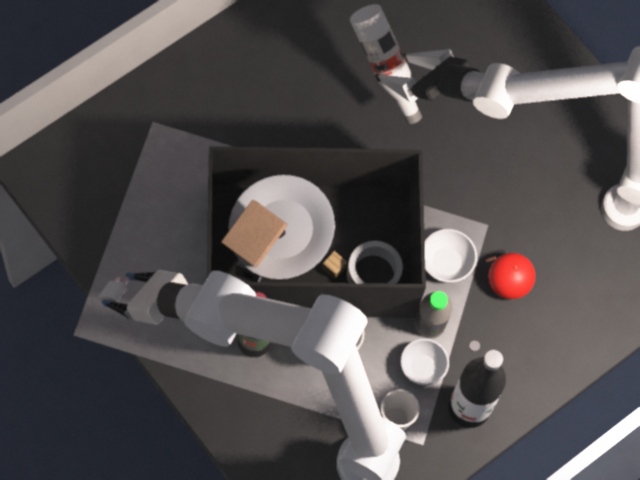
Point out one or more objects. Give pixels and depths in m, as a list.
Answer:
- block [334, 265]: 3.594 m

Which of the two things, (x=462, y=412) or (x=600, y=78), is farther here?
(x=462, y=412)

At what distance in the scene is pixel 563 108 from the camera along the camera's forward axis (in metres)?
3.770

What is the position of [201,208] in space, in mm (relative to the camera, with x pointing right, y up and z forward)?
(-219, 58, 3653)

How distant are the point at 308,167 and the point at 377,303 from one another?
282 mm

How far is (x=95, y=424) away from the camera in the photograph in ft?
13.786

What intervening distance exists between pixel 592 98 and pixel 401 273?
0.538 metres

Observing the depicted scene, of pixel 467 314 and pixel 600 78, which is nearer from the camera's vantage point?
pixel 600 78

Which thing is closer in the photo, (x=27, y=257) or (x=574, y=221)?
(x=574, y=221)

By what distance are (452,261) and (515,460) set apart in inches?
29.52

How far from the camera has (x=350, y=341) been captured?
116.07 inches

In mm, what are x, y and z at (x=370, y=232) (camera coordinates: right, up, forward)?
(93, 14, 3654)

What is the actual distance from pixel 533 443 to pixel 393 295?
2.942 feet

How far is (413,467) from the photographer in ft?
11.511

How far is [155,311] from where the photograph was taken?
3.197 m

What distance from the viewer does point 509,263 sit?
11.721ft

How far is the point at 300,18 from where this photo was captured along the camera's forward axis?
380.2cm

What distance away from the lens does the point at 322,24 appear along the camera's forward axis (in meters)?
3.800
